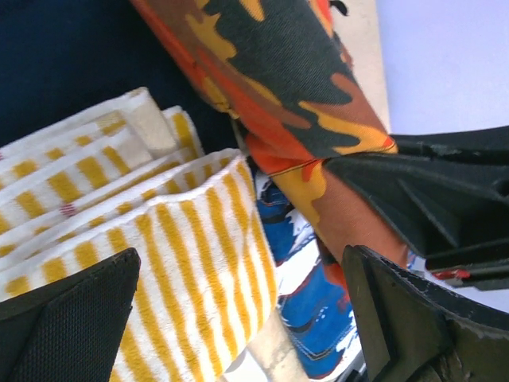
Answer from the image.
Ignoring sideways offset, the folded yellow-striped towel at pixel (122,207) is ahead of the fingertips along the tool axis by three centimetres.
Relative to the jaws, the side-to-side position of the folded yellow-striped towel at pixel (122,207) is seven centimetres left.
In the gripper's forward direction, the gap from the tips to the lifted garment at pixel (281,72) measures five centimetres.
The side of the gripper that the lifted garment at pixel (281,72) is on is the right.
